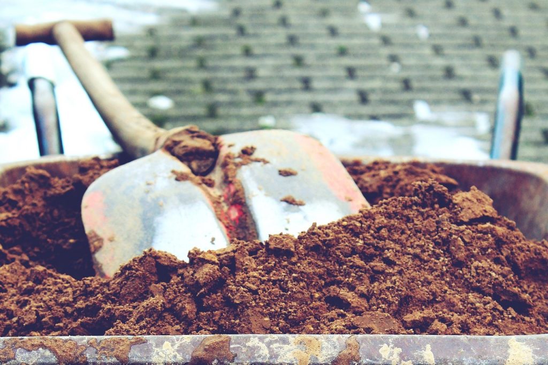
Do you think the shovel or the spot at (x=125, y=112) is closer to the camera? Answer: shovel
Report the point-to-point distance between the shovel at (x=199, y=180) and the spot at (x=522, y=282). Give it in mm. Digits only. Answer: 391
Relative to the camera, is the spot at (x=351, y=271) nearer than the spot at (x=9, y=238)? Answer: Yes.
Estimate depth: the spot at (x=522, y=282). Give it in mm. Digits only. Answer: 843
